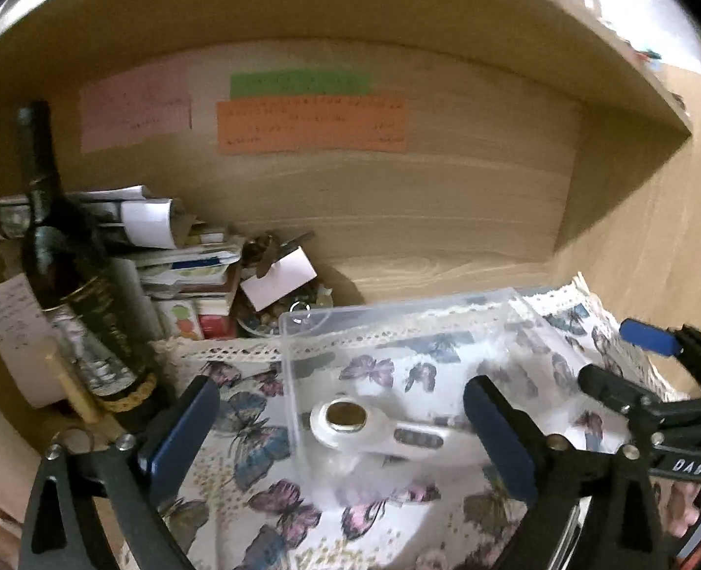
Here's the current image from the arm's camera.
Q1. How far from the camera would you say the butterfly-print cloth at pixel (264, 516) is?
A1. 162 mm

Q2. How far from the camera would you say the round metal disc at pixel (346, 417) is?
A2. 209 mm

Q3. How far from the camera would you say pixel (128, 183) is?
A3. 259 mm

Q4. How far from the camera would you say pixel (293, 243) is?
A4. 296 mm

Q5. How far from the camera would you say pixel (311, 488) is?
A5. 187 mm

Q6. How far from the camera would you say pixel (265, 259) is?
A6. 273 mm

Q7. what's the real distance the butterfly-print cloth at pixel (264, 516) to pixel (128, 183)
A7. 354 mm

